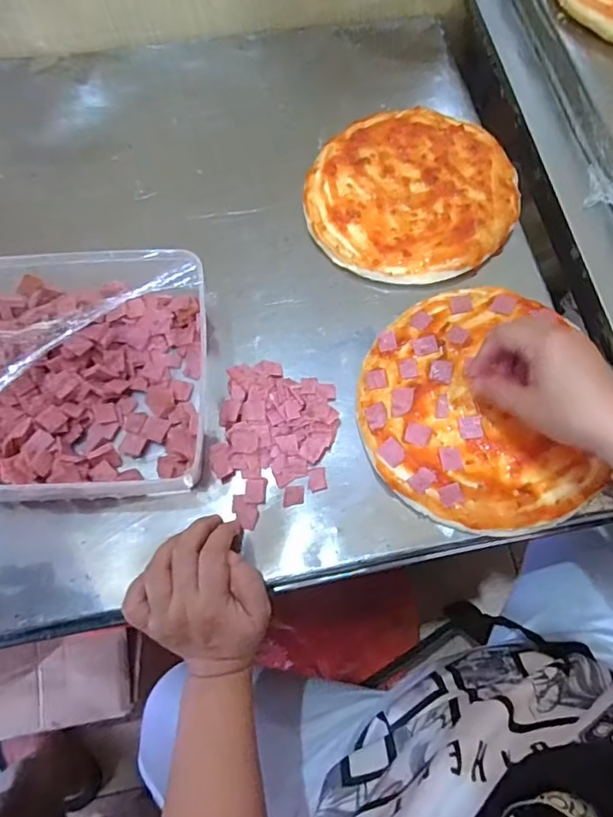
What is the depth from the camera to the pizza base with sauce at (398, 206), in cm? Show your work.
Opposite edges: (302, 195), (520, 195)
Real size across the line of sight ≈ 20.8 cm
Size in pixels = 520 - 302 = 218 px
Focal length ≈ 530 px
Depth = focal length × real size / size in pixels = 530 × 20.8 / 218 = 50.6 cm
